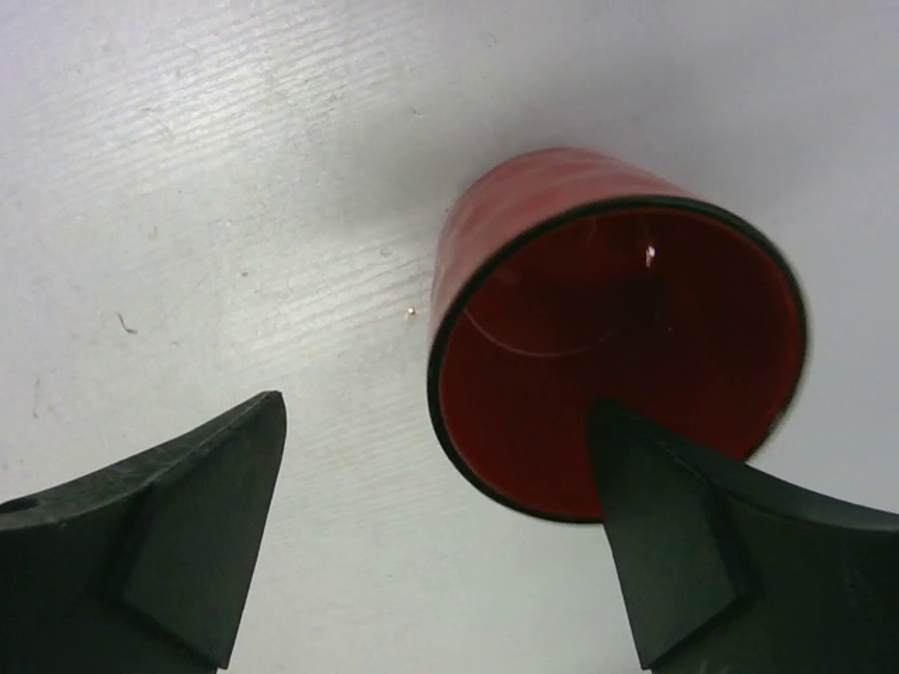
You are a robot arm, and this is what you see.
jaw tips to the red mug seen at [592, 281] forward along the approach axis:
2.6 in
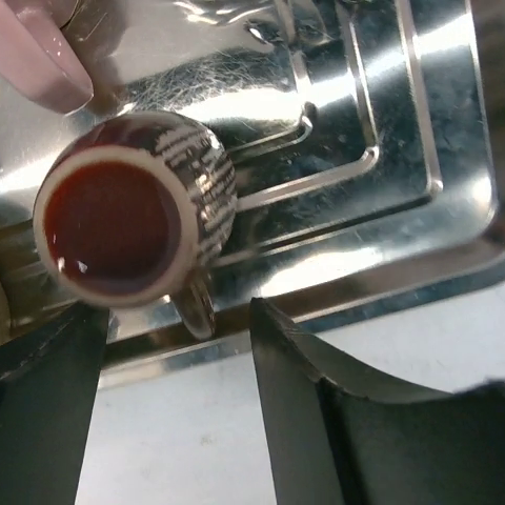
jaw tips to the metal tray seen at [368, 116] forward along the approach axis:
3.0 in
